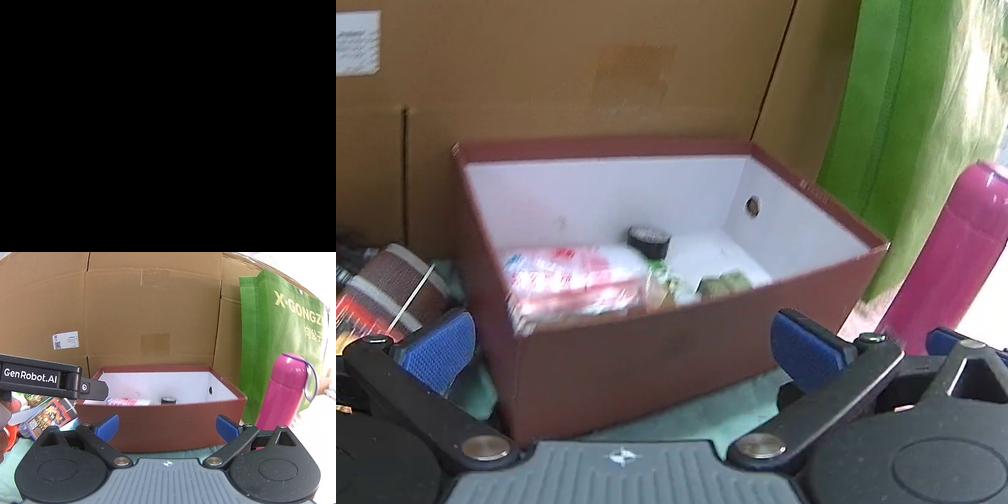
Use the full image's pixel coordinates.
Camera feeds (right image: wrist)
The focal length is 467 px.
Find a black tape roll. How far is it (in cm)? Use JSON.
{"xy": [649, 241], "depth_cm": 40.5}
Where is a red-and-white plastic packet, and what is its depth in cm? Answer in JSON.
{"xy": [566, 276], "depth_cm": 30.2}
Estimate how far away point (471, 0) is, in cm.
26.7
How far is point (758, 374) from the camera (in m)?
0.318
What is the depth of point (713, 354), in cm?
26.1
